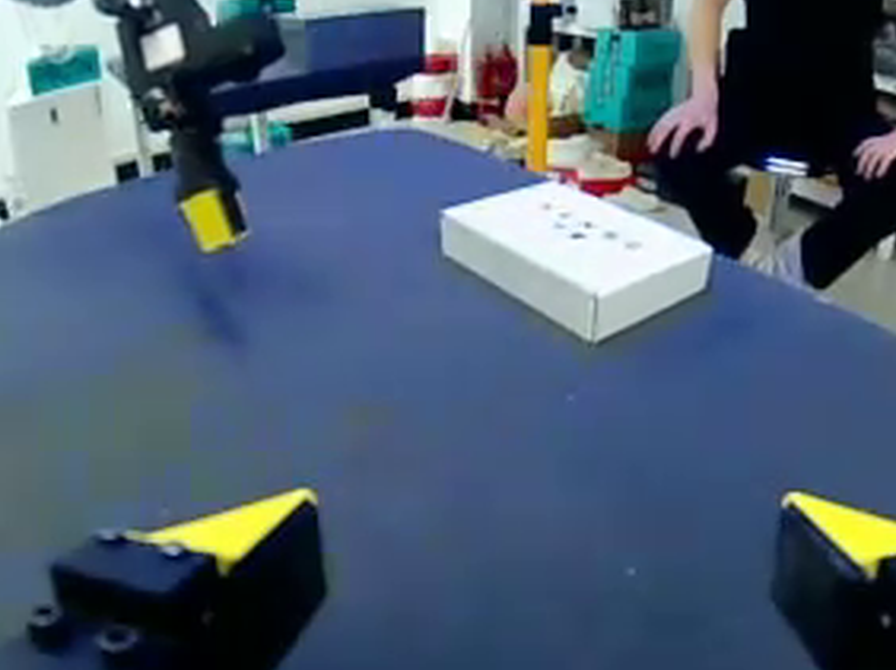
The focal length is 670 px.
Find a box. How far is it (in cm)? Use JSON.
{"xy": [576, 255], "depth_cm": 53.6}
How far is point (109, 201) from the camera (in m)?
0.729
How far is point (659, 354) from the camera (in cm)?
49.1
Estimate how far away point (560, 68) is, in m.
3.570
